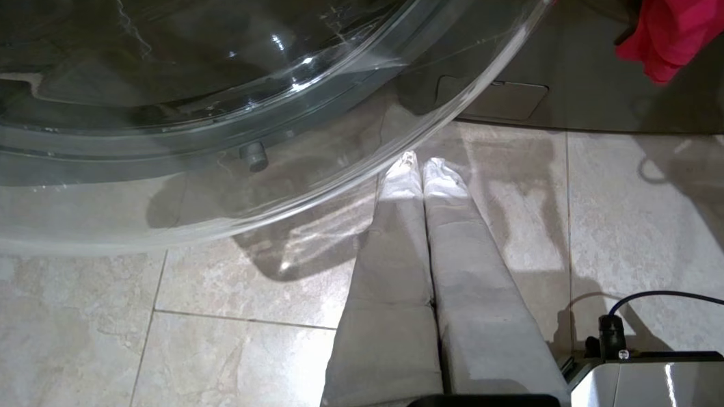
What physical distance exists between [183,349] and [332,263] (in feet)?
0.908

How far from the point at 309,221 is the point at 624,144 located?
599 millimetres

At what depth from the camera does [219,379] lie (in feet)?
2.364

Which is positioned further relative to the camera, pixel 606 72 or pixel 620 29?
pixel 606 72

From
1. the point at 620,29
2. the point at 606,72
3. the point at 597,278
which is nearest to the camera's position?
the point at 620,29

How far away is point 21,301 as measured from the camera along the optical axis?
2.522 ft

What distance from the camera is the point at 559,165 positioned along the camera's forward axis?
806mm

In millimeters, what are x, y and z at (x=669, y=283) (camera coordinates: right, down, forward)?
(520, 136, 736)

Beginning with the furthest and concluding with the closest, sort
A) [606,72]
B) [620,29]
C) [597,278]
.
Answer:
1. [597,278]
2. [606,72]
3. [620,29]

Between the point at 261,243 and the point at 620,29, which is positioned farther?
the point at 261,243

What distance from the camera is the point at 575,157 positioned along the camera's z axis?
31.86 inches

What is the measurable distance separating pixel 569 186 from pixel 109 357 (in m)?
0.834

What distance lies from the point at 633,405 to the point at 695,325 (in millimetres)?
374

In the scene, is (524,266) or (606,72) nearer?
(606,72)

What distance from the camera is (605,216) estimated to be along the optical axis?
774mm

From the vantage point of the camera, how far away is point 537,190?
0.793 meters

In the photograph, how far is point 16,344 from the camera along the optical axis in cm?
74.8

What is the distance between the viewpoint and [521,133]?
82.7 cm

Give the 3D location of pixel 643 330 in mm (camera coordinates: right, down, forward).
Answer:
(462, 208, 715)

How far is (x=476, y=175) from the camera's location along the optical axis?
0.805 metres

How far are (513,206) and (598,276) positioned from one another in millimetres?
184

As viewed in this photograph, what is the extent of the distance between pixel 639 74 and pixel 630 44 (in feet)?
0.327

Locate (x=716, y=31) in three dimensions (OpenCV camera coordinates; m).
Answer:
(0.391, -0.190, 0.476)
